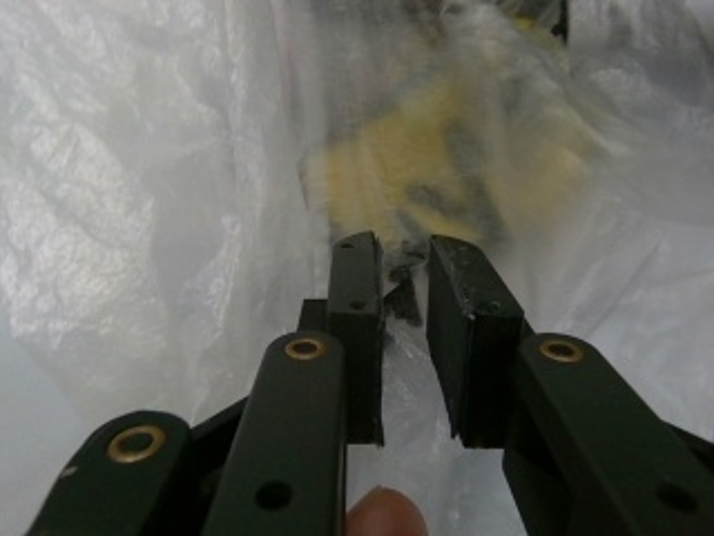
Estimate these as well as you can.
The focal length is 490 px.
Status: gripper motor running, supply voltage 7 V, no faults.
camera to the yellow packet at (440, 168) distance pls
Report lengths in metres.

0.145 m.

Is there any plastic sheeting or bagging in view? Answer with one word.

Yes

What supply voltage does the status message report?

7 V

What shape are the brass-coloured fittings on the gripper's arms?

They are round rings with a hole in the middle.

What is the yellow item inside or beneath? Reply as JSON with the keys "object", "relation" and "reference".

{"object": "yellow item", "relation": "under", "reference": "clear plastic"}

